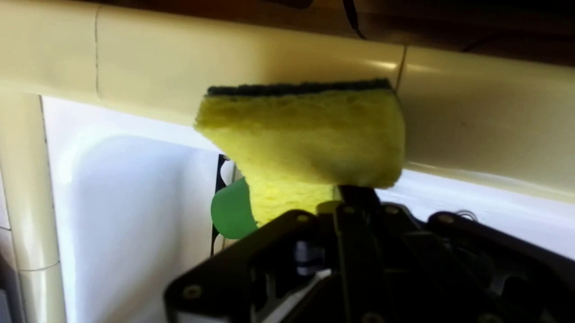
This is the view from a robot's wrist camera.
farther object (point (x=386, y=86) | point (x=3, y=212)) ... point (x=3, y=212)
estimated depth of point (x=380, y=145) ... 137 mm
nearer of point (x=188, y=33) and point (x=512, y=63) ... point (x=512, y=63)
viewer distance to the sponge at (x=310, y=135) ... 137 mm
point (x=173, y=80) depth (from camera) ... 169 mm
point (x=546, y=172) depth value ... 139 mm
